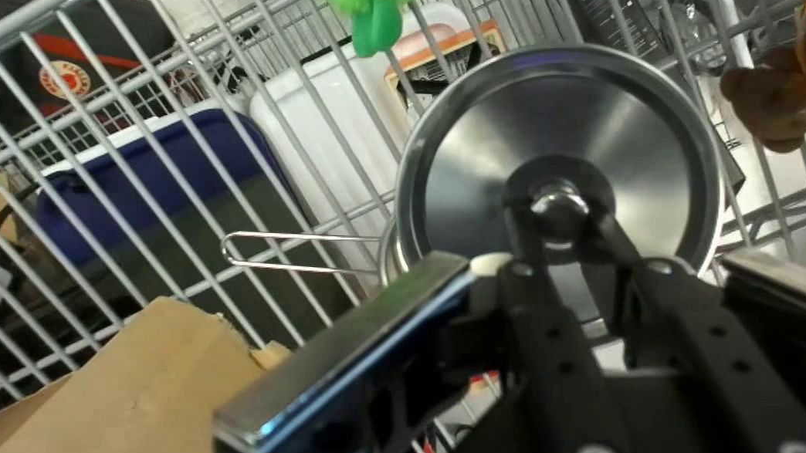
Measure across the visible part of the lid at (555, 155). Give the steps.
Actual size ≈ 10.1 cm
Endpoints: (404, 153), (715, 158)
Apparent size = √((715 − 404)² + (158 − 153)²) = 311 px
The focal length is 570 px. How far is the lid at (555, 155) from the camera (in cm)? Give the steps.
Depth = focal length × actual size ÷ apparent size = 570 × 10.1 ÷ 311 = 18.5 cm
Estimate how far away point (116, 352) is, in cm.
26.4
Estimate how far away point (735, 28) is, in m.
0.701
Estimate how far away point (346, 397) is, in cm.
8.9
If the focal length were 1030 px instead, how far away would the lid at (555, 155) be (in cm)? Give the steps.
Depth = focal length × actual size ÷ apparent size = 1030 × 10.1 ÷ 311 = 33.5 cm
